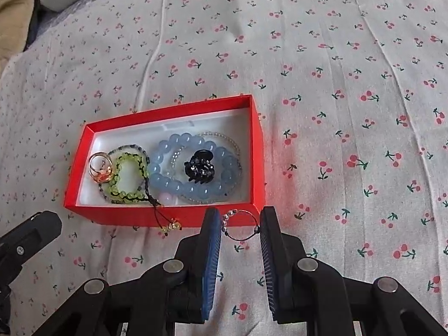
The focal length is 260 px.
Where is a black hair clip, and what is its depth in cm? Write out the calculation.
Location: (198, 169)
Edges: (199, 150), (199, 182)
Apparent span = 182 - 150 = 32 px
Physical span ≈ 2.5 cm
Depth = focal length · physical span / apparent span = 260 · 2.5 / 32 = 20.3 cm
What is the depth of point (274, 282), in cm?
7.3
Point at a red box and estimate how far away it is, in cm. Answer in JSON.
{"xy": [120, 215], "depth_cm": 20.4}
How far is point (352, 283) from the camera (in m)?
0.07
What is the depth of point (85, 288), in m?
0.06
